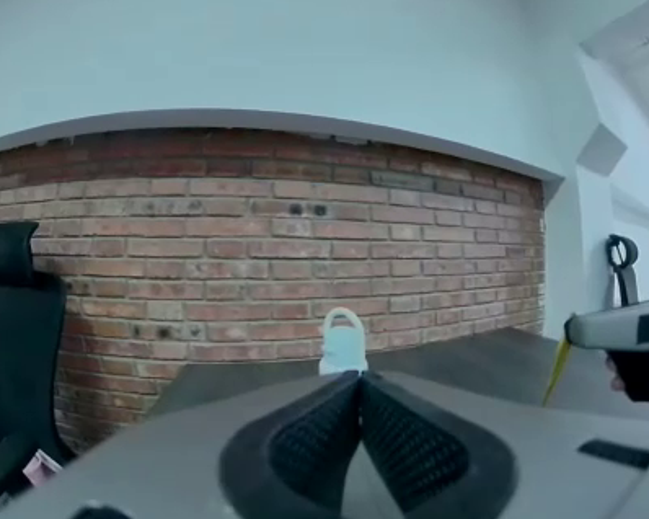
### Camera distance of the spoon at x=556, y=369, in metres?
0.140 m

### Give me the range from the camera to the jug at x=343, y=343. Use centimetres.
39.9 cm

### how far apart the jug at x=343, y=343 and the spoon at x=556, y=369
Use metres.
0.307 m

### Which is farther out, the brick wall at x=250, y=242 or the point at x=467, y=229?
the point at x=467, y=229

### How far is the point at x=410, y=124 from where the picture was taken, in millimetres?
623 mm

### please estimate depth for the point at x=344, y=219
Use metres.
0.738 m

